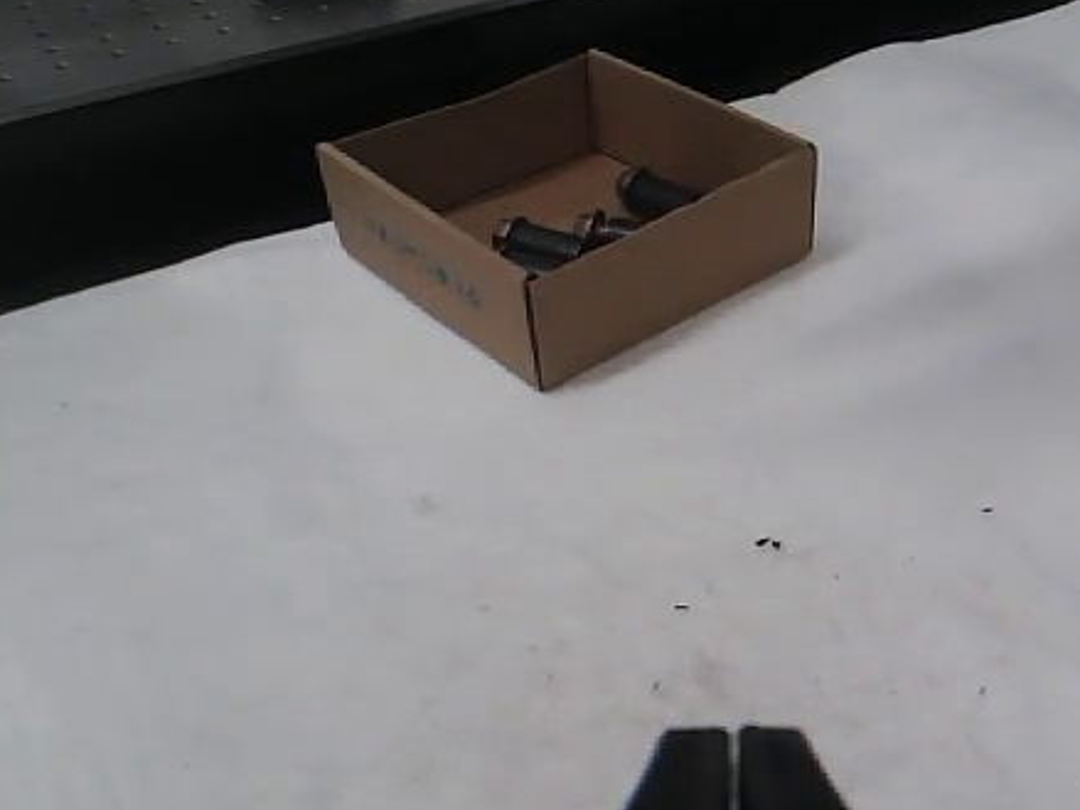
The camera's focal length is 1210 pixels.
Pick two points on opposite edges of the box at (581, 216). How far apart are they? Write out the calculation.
Actual size ≈ 17.9 cm
Opposite edges: (389, 283), (801, 140)
Size in pixels = √((801 - 389)² + (283 - 140)²) = 436 px
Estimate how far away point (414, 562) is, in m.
0.39
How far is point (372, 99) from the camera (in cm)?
59.9
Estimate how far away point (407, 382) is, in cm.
45.9
